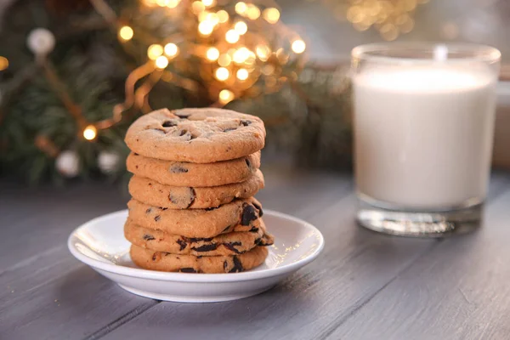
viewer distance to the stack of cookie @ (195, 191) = 18.3 inches
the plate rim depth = 17.5 inches
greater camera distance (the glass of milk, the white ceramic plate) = the glass of milk
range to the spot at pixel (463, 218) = 22.8 inches
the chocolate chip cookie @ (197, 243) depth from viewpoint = 18.5 inches
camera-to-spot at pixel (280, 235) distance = 20.6 inches
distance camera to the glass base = 22.6 inches
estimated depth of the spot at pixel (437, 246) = 21.8 inches
